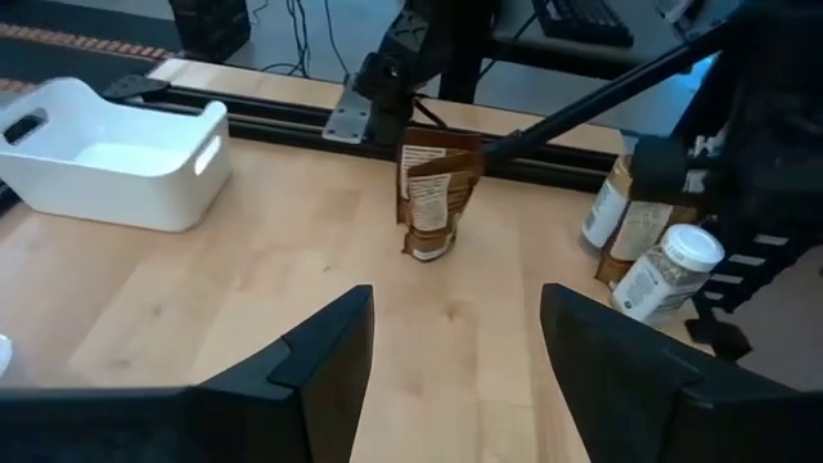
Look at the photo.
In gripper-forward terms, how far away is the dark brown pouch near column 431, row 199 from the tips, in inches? 11.1 in.
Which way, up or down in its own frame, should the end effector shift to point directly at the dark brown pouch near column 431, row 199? Down.
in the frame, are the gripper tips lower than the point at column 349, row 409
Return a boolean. False.
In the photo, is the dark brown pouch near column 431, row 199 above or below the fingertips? Above.
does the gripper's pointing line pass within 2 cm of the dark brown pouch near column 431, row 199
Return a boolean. False
